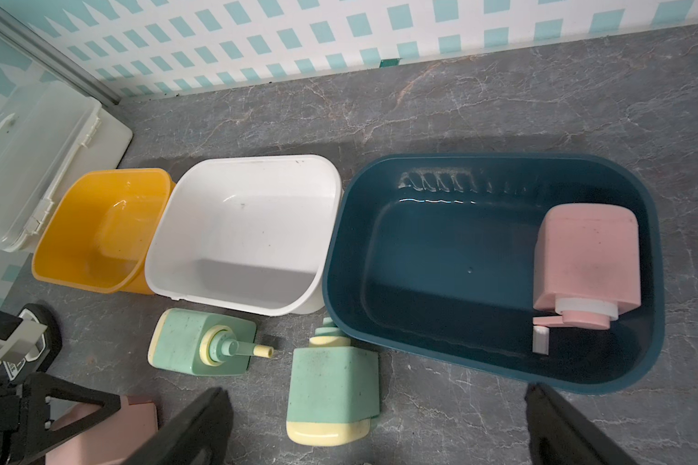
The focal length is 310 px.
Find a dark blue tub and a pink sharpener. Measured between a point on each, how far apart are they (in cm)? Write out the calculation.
Dark blue tub: pixel (428, 277), depth: about 31.6 cm
Pink sharpener: pixel (588, 282), depth: about 19.8 cm
Offset across the image: about 8.3 cm
Depth offset = 31.6 - 19.8 = 11.8 cm
Distance = sqrt(offset across the image^2 + depth offset^2) = sqrt(8.3^2 + 11.8^2) = 14.4 cm
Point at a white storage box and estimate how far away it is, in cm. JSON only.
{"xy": [239, 247], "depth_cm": 41.7}
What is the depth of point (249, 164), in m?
0.382
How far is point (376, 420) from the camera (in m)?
0.288
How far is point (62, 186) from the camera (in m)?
0.514
